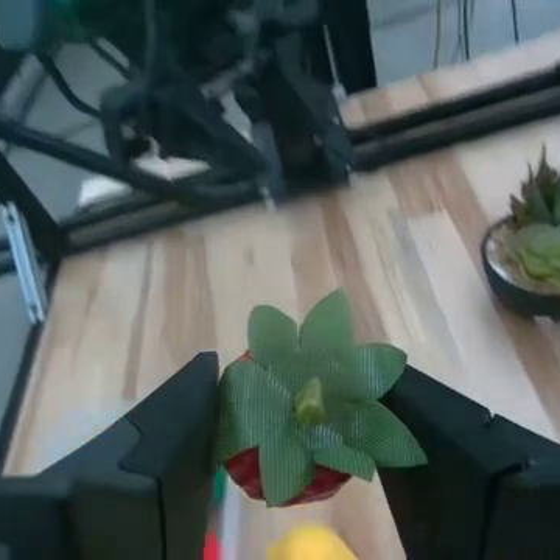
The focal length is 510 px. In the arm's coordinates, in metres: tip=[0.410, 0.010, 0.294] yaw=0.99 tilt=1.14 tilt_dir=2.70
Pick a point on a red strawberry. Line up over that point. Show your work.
Red strawberry: at (297, 419)
Where the gripper would land: (291, 369)
Gap right in the picture ≈ 0.004 m
Gap up in the picture ≈ -0.020 m
Picture right, in the arm's axes = (cos(yaw), sin(yaw)) = (cos(0.99), sin(0.99)) = (0.549, 0.836)
Picture up, in the arm's axes = (-sin(yaw), cos(yaw)) = (-0.836, 0.549)
Move = gap right × picture right + gap up × picture up = 0.004 × (0.549, 0.836) + (-0.020) × (-0.836, 0.549) = (0.019, -0.008) m
Target = tip + move = (0.410, 0.010) + (0.019, -0.008) = (0.429, 0.002) m
Distance to move = √(0.019² + (-0.008)²) = 0.021 m
Already lined up (within 0.02 m)? 0.021 ≥ 0.02, so no
